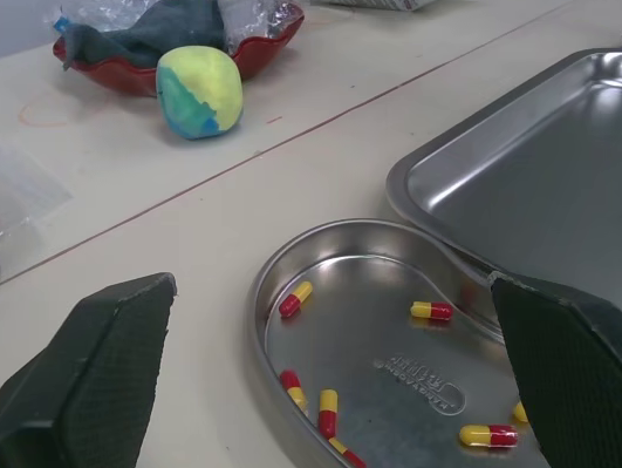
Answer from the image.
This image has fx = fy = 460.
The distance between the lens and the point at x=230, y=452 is eighteen centimetres.
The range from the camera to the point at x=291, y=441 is eighteen centimetres.
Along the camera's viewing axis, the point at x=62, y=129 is thirty-nine centimetres out.
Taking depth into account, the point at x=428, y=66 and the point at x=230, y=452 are thirty-nine centimetres apart.
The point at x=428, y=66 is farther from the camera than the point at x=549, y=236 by eighteen centimetres.
